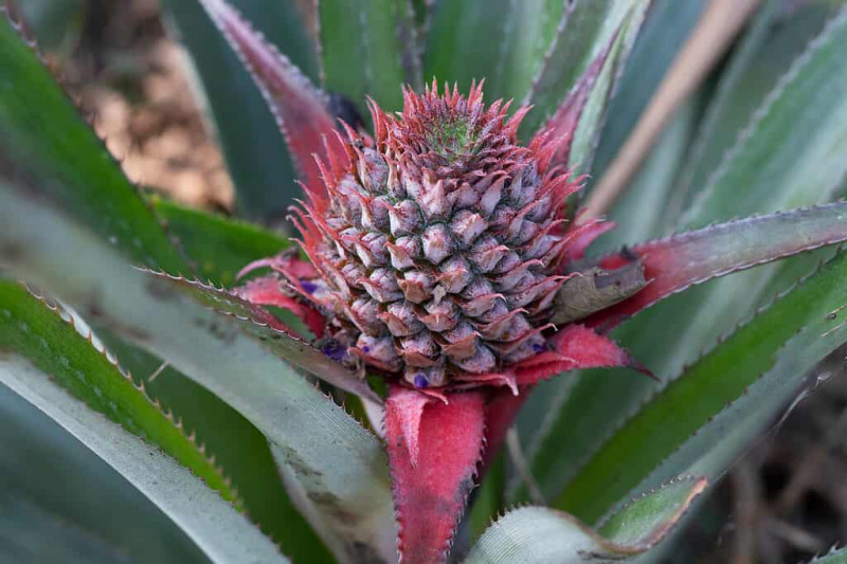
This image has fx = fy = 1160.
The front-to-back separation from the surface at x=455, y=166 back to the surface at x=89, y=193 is 6.9cm.
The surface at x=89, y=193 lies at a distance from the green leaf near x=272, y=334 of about 14.0cm.
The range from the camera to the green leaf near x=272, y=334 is 35.7cm.
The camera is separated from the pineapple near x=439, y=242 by 38.4cm.
